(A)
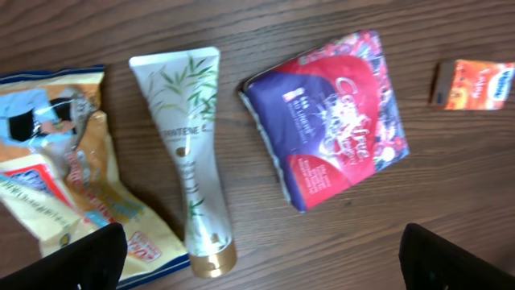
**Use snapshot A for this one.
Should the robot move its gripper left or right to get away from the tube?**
right

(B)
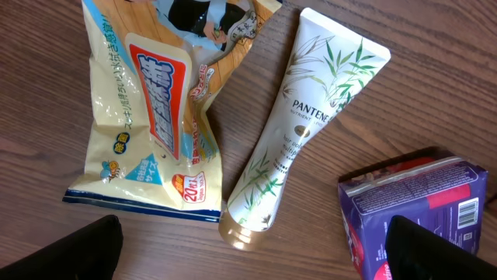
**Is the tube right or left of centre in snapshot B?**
right

